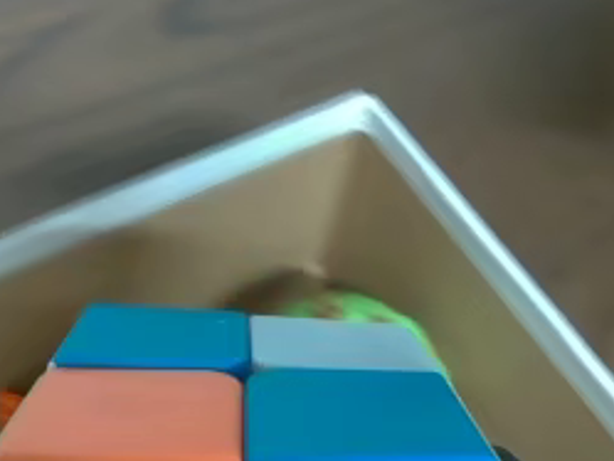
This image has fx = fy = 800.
- point (67, 282) distance from lens: 22.2 centimeters
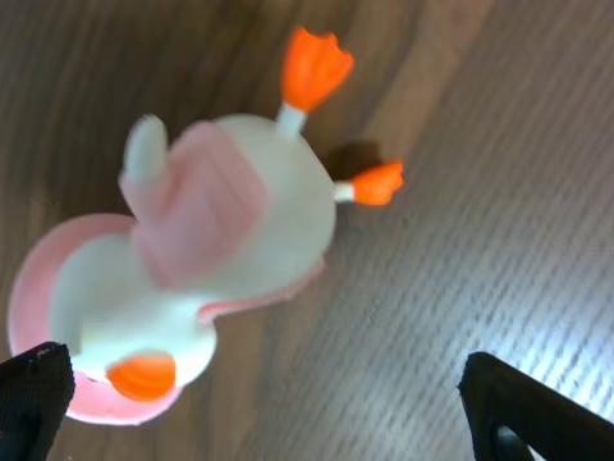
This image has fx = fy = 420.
- point (291, 95) distance from lens: 10.4 centimeters
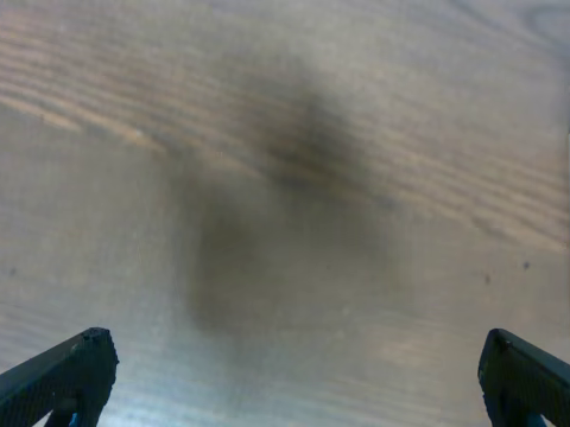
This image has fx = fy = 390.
- point (353, 209) distance from lens: 29.1 centimeters
